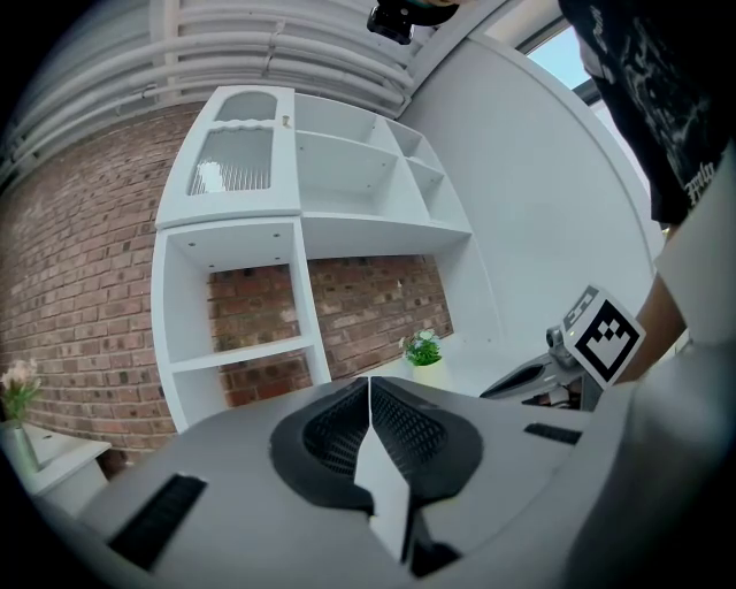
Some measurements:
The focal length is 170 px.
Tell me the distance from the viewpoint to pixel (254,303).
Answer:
51.7 cm
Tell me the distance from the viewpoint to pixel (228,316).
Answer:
46.8 cm
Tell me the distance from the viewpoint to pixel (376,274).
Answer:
77.4 cm
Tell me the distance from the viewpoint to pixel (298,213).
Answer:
32.6 cm
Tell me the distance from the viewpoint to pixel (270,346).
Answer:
26.1 cm
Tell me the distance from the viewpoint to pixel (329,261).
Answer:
67.9 cm
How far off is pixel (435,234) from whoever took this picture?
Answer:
60.2 cm
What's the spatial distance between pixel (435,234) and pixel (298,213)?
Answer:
48.4 cm
